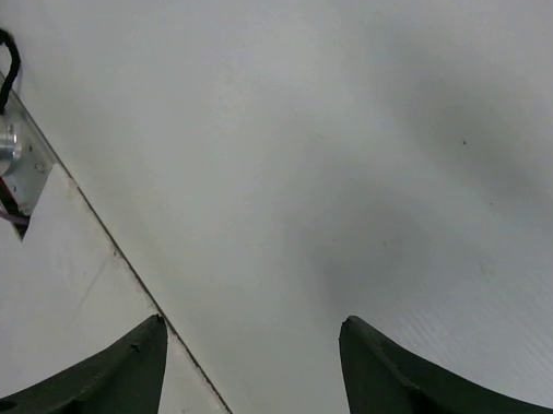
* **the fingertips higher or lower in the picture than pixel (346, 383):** higher
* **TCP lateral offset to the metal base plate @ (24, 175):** left 26.2 centimeters
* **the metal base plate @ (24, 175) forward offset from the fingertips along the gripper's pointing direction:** 31.2 centimeters
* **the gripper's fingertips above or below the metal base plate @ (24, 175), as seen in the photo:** below
